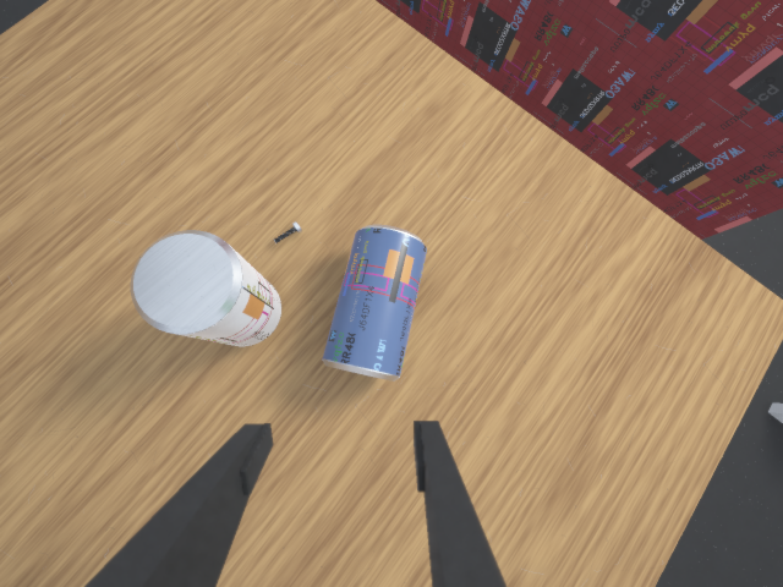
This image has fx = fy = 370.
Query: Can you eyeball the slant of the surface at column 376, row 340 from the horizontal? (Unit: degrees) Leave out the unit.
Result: 11
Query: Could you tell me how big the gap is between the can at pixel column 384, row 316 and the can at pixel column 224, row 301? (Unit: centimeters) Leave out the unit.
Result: 5
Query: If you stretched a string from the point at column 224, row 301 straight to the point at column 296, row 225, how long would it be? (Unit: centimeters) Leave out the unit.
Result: 15
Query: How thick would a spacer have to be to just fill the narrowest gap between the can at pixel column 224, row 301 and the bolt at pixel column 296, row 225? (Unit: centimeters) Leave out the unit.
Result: 4
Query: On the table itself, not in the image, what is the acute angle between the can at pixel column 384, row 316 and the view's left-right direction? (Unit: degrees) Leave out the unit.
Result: 77
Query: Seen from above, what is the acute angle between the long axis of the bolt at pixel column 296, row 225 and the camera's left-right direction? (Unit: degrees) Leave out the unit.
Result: 36
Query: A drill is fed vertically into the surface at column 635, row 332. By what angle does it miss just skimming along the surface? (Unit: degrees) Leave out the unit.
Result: 90
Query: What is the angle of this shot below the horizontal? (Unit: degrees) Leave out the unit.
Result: 77
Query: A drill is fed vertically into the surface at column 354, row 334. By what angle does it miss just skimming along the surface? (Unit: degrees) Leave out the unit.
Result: 70
